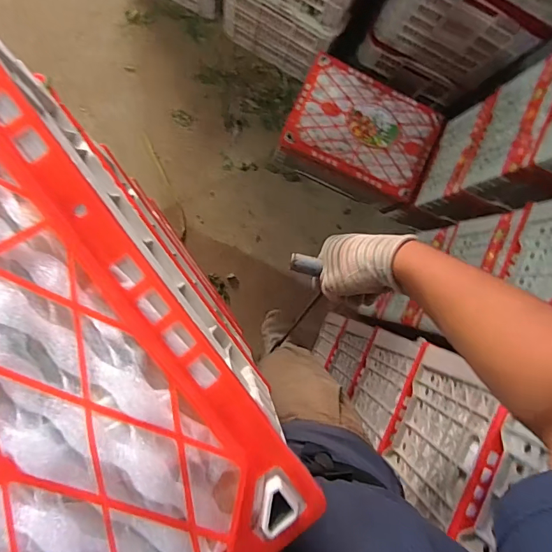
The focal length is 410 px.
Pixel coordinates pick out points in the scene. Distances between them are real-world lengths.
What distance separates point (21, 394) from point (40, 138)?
12.5cm

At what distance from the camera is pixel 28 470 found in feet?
0.595

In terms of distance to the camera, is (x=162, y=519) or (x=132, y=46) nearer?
(x=162, y=519)

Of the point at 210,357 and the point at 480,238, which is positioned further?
the point at 480,238

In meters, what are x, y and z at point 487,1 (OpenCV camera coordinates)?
(0.464, -0.602, 0.906)

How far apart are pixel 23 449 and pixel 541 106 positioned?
3.304 ft

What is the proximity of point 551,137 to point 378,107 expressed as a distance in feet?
1.765

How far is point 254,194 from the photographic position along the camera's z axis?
4.599 ft

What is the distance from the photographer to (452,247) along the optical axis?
3.279ft

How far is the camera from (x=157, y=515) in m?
0.201

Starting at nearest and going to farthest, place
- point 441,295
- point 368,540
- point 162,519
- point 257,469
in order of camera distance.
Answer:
point 162,519 → point 257,469 → point 368,540 → point 441,295

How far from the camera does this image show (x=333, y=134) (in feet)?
3.815

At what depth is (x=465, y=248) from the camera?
0.957 m

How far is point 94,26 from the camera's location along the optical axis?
4.418 feet

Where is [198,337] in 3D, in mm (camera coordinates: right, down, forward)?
(-41, 32, 217)

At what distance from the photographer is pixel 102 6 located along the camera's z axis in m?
1.368

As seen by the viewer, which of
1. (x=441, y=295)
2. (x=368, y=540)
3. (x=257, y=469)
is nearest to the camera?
(x=257, y=469)

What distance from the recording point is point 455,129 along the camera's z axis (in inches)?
49.57

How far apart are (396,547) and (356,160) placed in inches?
42.50

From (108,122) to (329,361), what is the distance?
1.027 metres

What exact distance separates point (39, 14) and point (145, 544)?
1.629 m

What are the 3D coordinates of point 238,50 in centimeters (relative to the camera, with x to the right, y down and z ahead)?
(-13.0, -78.8, 144.4)

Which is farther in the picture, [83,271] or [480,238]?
[480,238]
